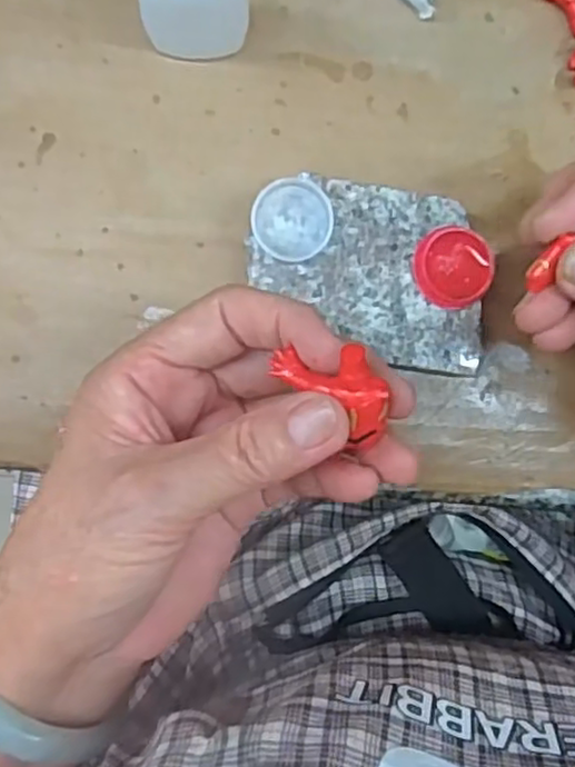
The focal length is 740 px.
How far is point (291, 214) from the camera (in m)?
0.249
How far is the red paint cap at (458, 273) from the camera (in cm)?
25.9
